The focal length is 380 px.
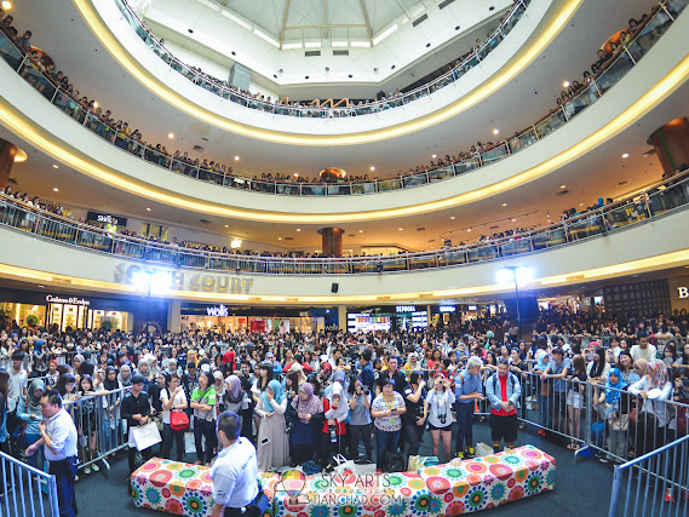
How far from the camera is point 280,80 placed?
28.3 meters

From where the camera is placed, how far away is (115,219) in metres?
20.7

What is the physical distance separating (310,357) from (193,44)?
2399 cm

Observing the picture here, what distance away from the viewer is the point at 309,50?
28665 millimetres

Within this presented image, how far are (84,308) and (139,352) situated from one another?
29.2ft

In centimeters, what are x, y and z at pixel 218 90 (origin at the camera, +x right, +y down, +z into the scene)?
(-708, -945, 2143)

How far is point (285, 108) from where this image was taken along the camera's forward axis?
23395mm

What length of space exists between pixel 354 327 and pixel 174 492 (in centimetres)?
1843

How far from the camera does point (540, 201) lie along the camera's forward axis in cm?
1981

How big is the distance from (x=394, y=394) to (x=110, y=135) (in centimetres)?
1740

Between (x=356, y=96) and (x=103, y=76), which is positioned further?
(x=356, y=96)

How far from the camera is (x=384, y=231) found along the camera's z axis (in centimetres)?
2558

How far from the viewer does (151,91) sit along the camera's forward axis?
17873 mm

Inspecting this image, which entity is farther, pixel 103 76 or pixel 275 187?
pixel 275 187

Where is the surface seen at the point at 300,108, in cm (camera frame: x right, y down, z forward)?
(-271, -931, 2377)

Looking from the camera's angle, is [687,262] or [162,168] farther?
[162,168]

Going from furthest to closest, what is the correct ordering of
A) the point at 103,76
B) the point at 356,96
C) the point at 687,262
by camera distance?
1. the point at 356,96
2. the point at 103,76
3. the point at 687,262

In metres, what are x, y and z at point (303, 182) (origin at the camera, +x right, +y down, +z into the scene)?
(-2.54, -4.69, 23.58)

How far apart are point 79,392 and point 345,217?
59.4 ft

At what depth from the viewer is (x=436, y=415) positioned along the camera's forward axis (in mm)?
6040

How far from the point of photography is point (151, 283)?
16.4 metres

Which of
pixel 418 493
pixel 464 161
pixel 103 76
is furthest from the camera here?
pixel 464 161

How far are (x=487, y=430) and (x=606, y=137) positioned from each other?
38.4ft
